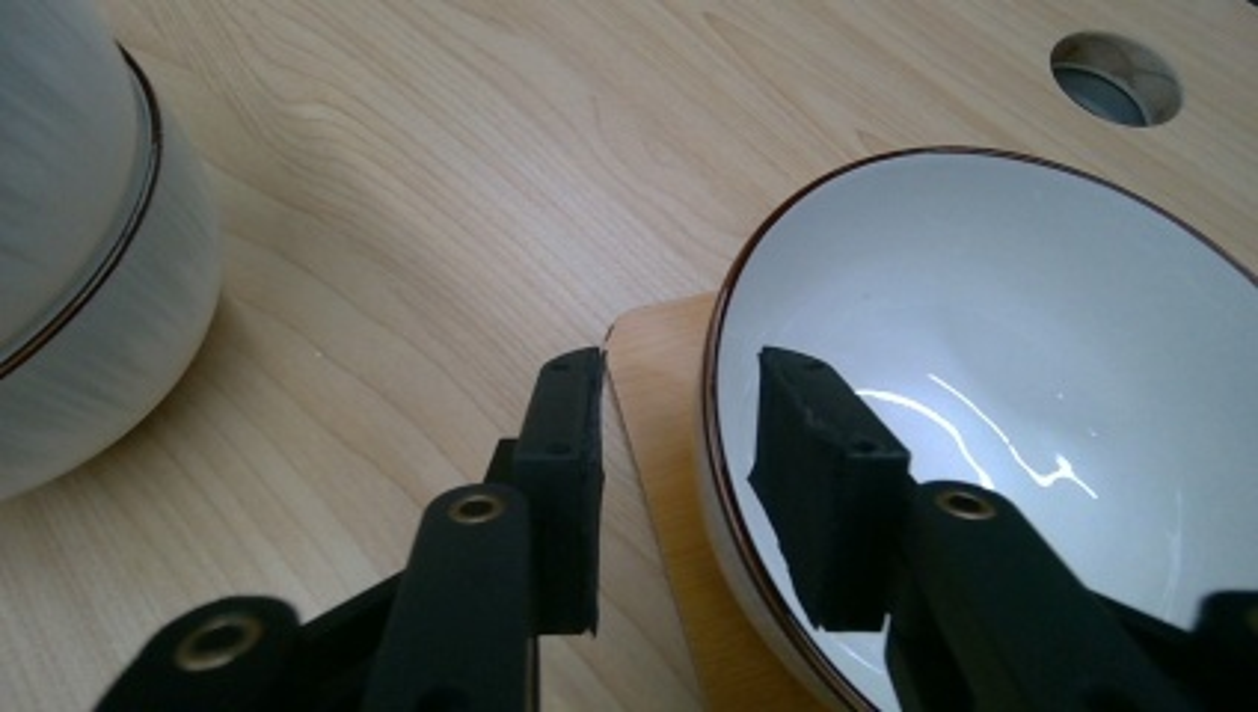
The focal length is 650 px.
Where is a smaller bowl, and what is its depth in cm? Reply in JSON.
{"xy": [90, 372], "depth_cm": 11.6}
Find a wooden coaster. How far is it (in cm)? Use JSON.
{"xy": [657, 333], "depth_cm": 18.2}
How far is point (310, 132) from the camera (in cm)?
20.7
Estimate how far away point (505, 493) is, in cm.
7.1
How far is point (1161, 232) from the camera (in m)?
0.131
